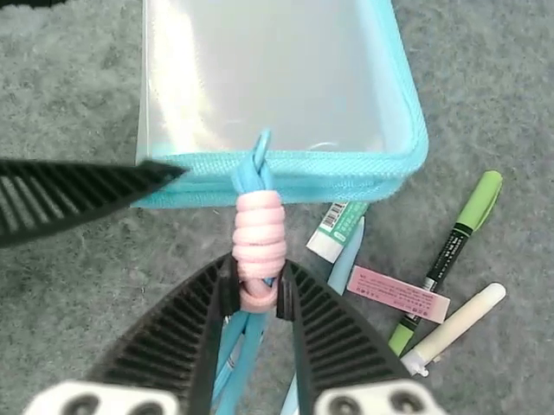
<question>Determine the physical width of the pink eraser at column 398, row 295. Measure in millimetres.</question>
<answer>The pink eraser at column 398, row 295: about 16 mm.</answer>
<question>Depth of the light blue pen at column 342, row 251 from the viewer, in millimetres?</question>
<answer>It's about 238 mm away.</answer>
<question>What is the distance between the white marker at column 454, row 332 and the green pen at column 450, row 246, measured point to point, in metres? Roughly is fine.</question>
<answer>Somewhere around 0.05 m.</answer>
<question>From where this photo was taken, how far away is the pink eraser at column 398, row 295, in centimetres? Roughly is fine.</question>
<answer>Looks like 23 cm.</answer>
